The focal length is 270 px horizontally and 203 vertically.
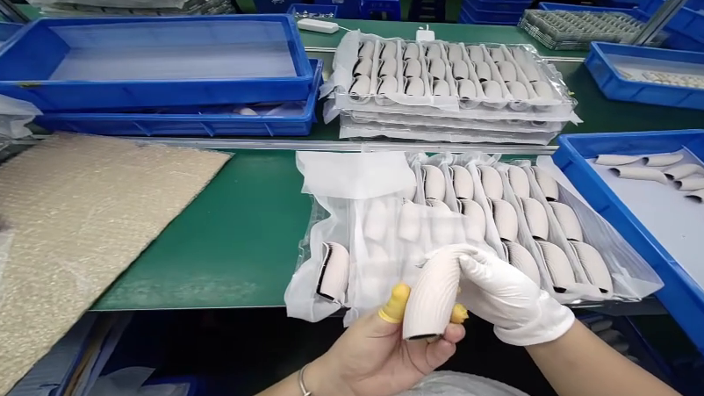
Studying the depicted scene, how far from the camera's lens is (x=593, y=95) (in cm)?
85.9

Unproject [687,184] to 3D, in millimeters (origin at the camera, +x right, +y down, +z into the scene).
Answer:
(709, -38, 462)

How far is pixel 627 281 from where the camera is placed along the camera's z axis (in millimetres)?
322

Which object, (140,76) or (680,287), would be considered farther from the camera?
(140,76)

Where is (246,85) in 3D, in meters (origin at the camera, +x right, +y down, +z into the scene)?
(-0.214, -0.312, 0.641)

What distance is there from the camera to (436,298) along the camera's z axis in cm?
20.5

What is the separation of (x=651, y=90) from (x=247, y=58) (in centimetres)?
115.2

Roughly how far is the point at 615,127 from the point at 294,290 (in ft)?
4.23

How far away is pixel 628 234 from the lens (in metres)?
0.36

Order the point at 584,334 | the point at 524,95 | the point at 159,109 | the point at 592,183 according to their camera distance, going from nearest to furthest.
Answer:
the point at 584,334
the point at 592,183
the point at 524,95
the point at 159,109

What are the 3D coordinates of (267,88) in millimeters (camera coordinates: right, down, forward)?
(-174, -311, 647)

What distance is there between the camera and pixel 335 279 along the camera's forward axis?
0.38 meters

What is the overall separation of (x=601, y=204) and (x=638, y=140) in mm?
321

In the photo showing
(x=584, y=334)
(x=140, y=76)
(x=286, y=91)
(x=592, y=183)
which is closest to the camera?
(x=584, y=334)

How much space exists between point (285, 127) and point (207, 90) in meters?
0.18

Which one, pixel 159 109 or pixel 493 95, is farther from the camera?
pixel 159 109

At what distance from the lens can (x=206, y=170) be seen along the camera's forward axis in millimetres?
582

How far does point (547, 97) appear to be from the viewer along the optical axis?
1.673 ft

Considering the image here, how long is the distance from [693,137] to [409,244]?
0.76 meters

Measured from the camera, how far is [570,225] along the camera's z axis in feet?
1.33

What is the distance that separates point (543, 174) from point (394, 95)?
35.5 cm

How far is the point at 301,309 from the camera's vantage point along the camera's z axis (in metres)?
0.33
